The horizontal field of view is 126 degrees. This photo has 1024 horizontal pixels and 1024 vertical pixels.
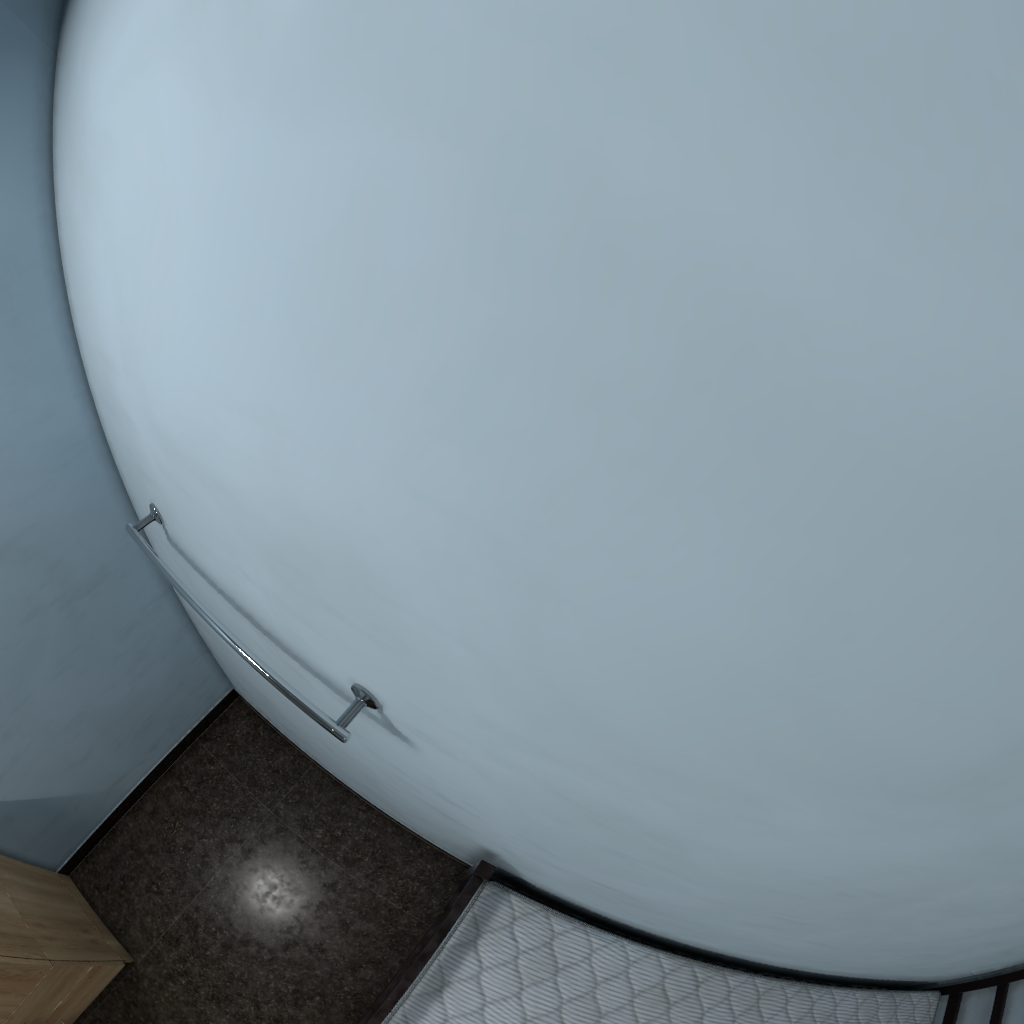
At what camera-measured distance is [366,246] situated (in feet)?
0.671

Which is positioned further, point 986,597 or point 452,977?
point 452,977

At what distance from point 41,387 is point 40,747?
0.982 meters

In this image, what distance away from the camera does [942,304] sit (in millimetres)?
101

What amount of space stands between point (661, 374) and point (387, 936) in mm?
1697

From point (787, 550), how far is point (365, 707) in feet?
2.002

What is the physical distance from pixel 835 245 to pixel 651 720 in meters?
0.307

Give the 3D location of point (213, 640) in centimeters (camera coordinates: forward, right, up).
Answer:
(111.5, -86.2, -37.1)

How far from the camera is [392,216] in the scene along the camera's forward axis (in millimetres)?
188

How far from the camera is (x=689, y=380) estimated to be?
17.0cm

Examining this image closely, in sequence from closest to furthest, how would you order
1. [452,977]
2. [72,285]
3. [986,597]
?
[986,597], [72,285], [452,977]

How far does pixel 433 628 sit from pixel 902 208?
0.396 metres

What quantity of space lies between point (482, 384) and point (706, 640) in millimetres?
183

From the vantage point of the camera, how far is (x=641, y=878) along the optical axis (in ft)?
1.816

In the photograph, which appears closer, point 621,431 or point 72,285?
point 621,431

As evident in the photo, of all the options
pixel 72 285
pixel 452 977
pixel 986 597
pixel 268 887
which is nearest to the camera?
pixel 986 597

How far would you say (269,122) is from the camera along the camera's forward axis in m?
0.180

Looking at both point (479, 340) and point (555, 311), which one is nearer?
point (555, 311)

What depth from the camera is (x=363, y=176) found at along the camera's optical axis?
18.1cm

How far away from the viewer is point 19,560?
587 mm

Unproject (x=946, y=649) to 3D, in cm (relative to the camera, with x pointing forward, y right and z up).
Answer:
(15.9, 22.6, -7.1)

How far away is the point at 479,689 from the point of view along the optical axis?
1.300 feet

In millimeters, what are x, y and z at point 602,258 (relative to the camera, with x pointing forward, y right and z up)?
(159, 35, 98)
